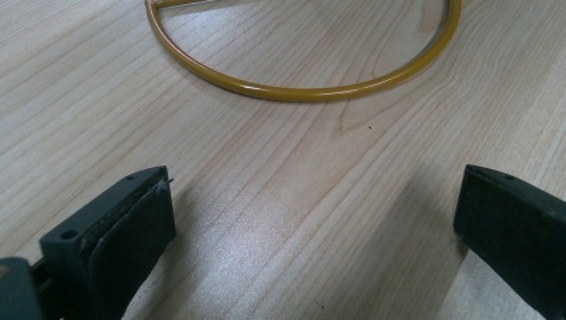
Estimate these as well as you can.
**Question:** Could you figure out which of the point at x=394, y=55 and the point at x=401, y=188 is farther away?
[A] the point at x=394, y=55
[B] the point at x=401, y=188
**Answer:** [A] the point at x=394, y=55

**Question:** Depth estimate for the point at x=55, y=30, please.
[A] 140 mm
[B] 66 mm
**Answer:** [A] 140 mm

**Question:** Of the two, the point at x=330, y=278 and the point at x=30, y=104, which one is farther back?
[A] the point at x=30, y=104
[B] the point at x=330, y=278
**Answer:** [A] the point at x=30, y=104

